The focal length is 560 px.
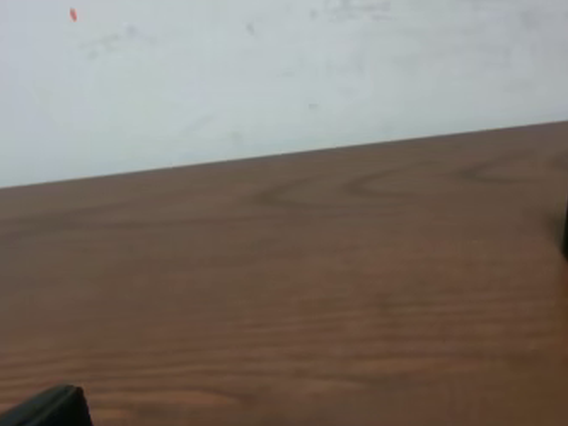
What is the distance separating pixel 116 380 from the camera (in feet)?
1.155

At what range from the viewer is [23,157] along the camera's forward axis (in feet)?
2.136

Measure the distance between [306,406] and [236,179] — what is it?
1.056ft

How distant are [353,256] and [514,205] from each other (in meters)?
0.155

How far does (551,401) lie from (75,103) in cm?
54.0

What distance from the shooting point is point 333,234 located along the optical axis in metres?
0.465

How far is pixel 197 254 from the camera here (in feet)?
1.538

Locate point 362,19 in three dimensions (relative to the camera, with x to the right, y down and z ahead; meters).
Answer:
(0.082, -0.199, 0.567)

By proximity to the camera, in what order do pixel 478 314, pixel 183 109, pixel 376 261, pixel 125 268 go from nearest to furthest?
1. pixel 478 314
2. pixel 376 261
3. pixel 125 268
4. pixel 183 109

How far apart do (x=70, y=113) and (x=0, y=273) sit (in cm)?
20.9

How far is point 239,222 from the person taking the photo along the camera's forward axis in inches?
19.93

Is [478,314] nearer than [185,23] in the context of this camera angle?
Yes

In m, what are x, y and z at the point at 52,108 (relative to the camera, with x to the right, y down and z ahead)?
(-0.246, -0.112, 0.621)

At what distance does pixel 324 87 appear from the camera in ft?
1.978

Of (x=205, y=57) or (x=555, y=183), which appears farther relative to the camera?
(x=205, y=57)

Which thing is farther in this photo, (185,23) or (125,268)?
(185,23)

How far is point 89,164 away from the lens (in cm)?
65.2

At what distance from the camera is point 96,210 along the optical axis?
1.864 feet

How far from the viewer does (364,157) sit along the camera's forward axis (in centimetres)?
59.8

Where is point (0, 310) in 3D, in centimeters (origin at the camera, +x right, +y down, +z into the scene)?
(-21.1, 7.4, 43.8)

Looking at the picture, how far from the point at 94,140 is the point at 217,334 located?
13.75 inches

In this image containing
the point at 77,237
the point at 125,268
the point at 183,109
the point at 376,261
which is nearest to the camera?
the point at 376,261

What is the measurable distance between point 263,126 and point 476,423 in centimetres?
42.2
